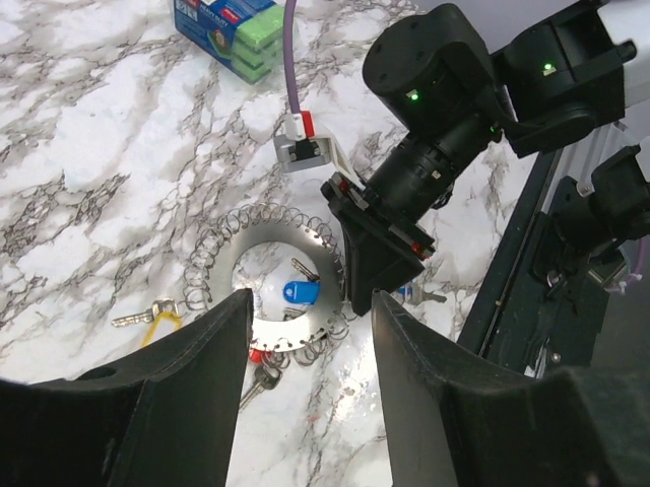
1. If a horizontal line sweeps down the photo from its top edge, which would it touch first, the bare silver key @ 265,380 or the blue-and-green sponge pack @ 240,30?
the blue-and-green sponge pack
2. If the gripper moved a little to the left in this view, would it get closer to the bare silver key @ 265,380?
yes
